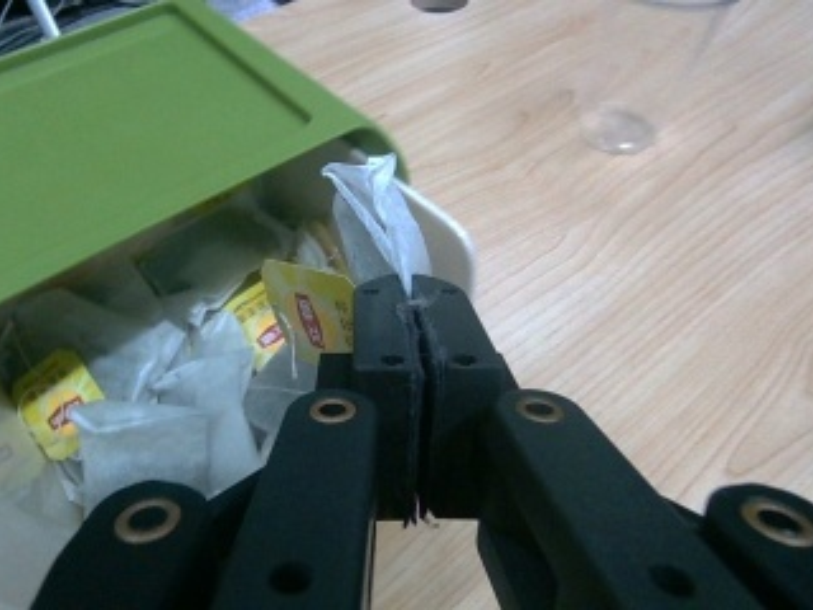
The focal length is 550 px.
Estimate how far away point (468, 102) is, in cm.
38.4
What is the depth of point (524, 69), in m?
0.405
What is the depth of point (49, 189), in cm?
15.4
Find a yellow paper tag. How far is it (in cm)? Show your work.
Position in the image: (250, 306)
Edges: (242, 294), (273, 355)
Span in pixels = √((273 − 242)² + (355 − 294)²) = 68 px
Real span ≈ 2.7 cm
Distance = focal length × real span ÷ span in pixels = 550 × 2.7 ÷ 68 = 21.8 cm
